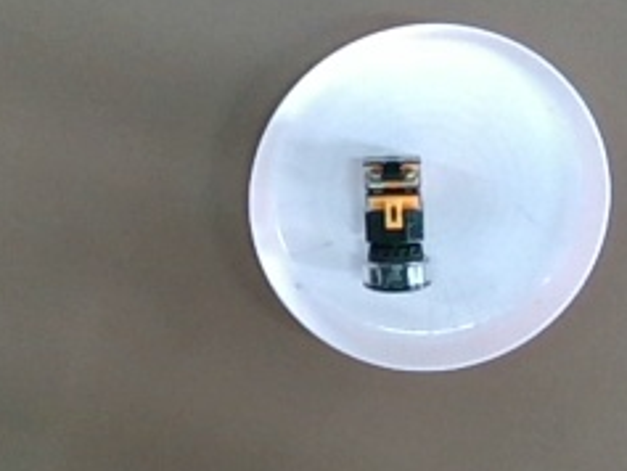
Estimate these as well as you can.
Depth of the plate from the viewer? A rough figure will do. Answer in a sentence. It's 531mm away.
The plate: how wide? A rough figure will do. Answer in a sentence. It's about 185mm across.
